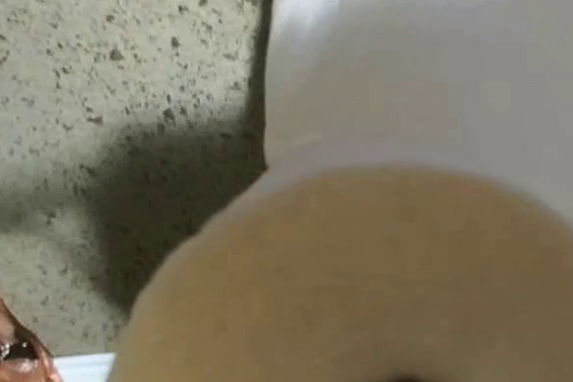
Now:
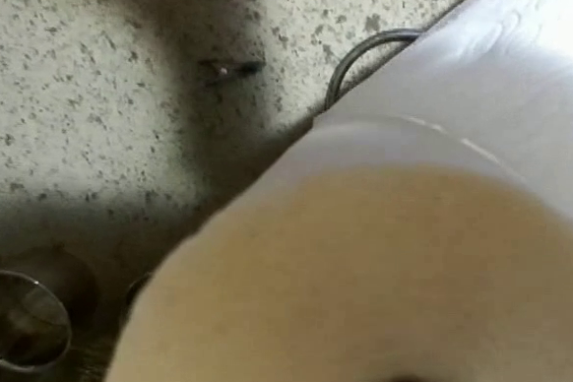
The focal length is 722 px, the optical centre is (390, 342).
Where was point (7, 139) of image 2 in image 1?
hidden
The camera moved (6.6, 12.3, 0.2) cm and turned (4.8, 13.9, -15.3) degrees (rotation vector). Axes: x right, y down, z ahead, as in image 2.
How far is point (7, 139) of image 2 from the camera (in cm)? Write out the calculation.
Same point in image 1: hidden, so can't triangulate
Depth by eye: about 64.7 cm
